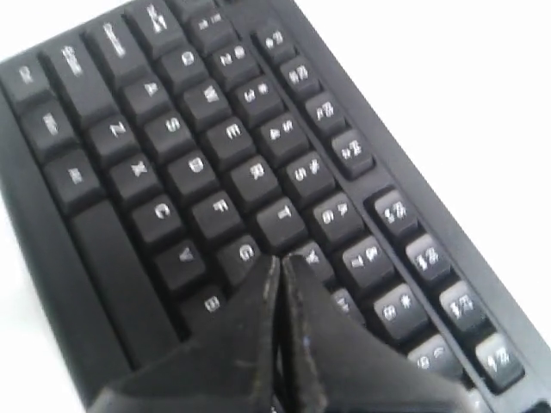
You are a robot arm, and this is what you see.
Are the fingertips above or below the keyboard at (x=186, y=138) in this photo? below
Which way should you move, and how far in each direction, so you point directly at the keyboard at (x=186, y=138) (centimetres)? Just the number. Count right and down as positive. -3.5, -3.5
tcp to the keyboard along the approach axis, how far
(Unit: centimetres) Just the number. 5.8
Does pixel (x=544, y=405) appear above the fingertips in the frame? no
